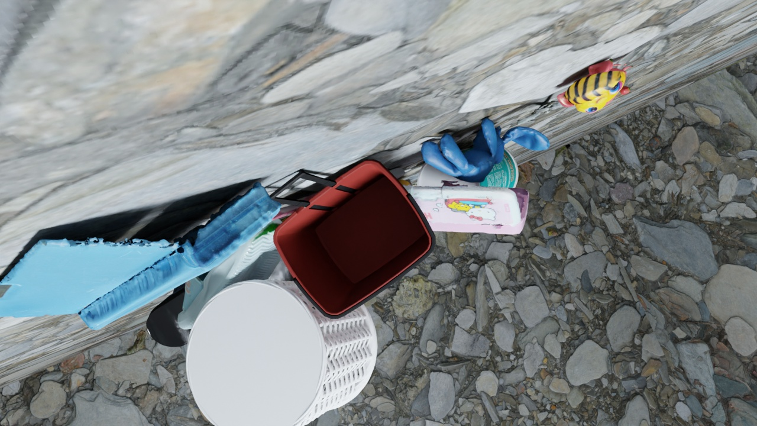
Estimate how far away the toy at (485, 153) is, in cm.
64.6
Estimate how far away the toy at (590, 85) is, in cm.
61.0
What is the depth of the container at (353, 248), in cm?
54.9
